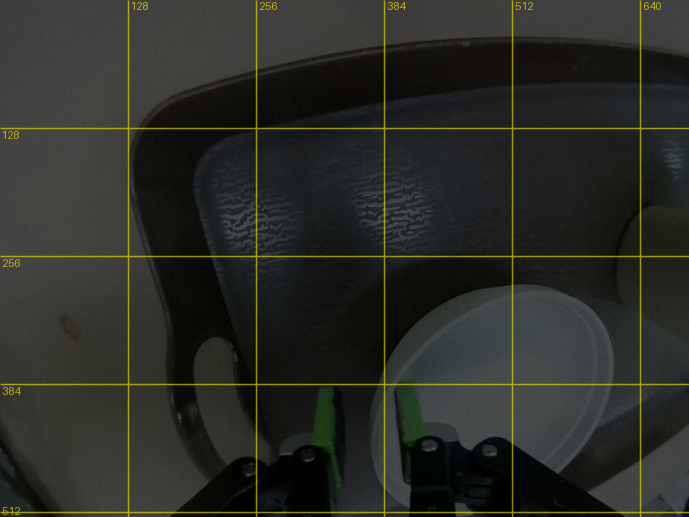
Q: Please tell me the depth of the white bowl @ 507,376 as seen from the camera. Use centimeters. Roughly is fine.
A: 17
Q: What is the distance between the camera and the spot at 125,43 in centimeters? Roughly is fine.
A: 13
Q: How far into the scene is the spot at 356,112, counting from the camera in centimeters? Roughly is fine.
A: 15
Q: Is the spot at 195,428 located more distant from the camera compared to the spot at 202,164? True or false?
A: True
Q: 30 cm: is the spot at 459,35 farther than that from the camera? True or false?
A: False
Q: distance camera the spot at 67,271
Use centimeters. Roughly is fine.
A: 15
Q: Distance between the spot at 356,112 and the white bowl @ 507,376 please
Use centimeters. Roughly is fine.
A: 14
